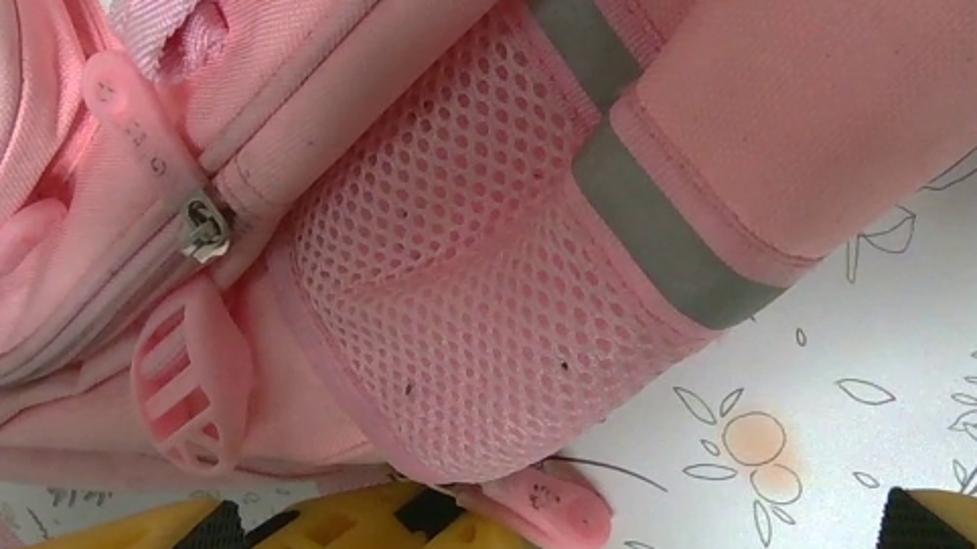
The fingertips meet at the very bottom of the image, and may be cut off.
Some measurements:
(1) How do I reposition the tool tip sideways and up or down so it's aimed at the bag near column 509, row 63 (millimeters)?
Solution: 7 mm to the left, then 43 mm up
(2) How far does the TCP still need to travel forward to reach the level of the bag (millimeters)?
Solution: 52 mm
